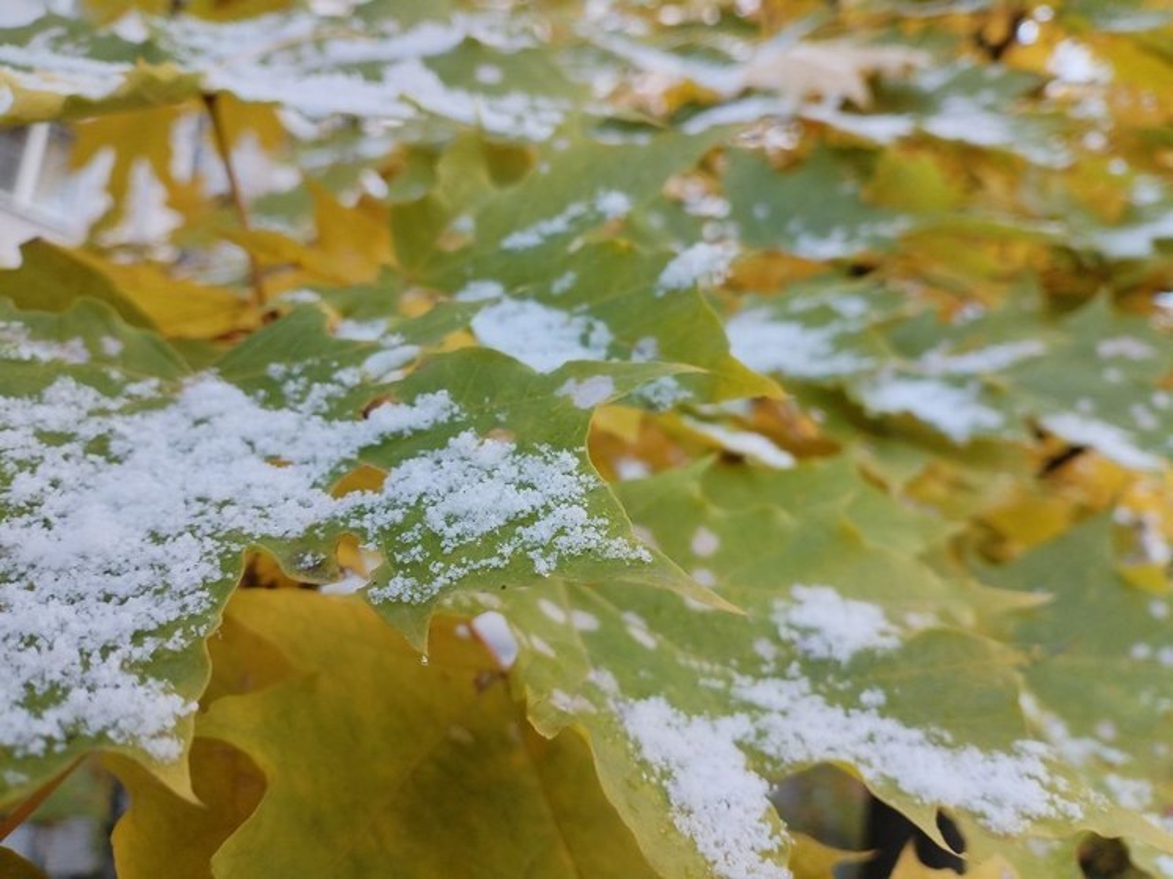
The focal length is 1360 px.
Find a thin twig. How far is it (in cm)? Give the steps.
Position in the image: (235, 192)
Endpoints: (209, 95), (263, 307)
Size in pixels = sqrt((263 - 209)**2 + (307 - 95)**2) = 219 px
Physical size ~ 4.5 cm
Depth = focal length * physical size / size in pixels = 1360 * 4.5 / 219 = 27.9 cm
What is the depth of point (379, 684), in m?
0.213
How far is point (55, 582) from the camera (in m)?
0.161
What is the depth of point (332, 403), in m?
0.201
